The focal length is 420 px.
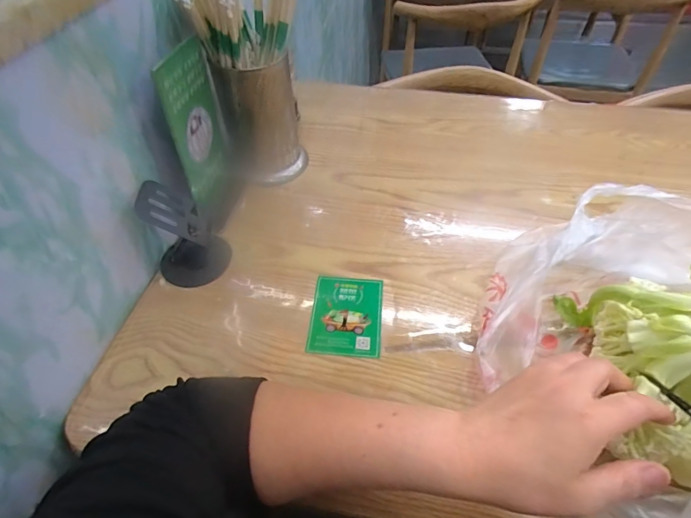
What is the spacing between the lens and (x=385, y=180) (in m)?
0.605

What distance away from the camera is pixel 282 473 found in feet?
0.927

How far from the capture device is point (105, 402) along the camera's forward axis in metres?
0.385

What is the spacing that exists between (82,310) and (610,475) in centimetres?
43.3

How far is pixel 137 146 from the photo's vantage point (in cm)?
43.6

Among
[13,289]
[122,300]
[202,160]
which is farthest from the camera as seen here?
[202,160]

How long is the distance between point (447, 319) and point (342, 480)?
8.50 inches

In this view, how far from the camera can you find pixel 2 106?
0.277 meters

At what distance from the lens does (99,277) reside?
15.82 inches

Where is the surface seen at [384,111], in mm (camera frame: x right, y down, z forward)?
(68, -257, 726)

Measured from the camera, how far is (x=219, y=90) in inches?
20.36

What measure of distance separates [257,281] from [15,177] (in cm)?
23.5

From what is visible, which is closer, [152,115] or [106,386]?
[106,386]

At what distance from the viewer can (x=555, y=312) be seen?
1.468 feet

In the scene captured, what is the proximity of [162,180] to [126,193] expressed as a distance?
61mm

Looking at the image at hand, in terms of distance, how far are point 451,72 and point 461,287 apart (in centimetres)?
60.6

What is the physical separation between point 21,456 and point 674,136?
914 mm

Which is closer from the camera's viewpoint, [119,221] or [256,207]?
[119,221]

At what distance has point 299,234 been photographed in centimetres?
52.1

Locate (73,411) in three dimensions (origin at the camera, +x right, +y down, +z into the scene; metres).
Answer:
(-0.250, 0.140, 0.384)

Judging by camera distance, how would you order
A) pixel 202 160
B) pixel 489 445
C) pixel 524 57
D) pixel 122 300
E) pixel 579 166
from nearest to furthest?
pixel 489 445, pixel 122 300, pixel 202 160, pixel 579 166, pixel 524 57

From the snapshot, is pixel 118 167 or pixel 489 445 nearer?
pixel 489 445

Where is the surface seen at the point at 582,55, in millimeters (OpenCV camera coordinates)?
(1151, -987, 2029)
